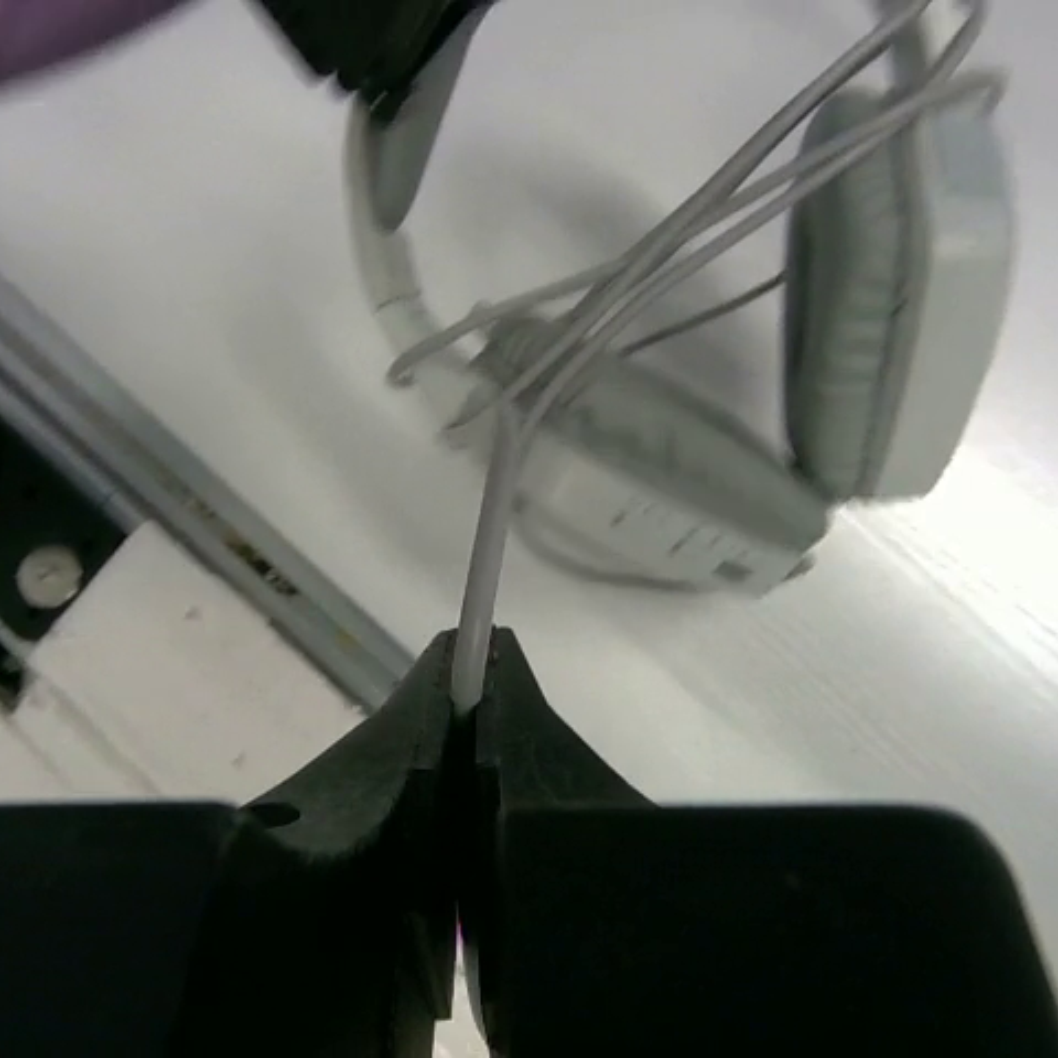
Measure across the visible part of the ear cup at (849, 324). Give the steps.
Physical size ≈ 9.3 cm
Edge pixels: (841, 499), (858, 164)
Size in the image = √((858 − 841)² + (499 − 164)²) = 335 px
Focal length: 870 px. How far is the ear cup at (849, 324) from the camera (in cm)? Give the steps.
Depth = focal length × physical size ÷ size in the image = 870 × 9.3 ÷ 335 = 24.2 cm
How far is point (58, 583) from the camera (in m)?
0.407
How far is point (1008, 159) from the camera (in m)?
0.374
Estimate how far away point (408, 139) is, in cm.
24.1
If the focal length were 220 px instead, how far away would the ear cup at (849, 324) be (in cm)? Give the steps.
Depth = focal length × physical size ÷ size in the image = 220 × 9.3 ÷ 335 = 6.1 cm
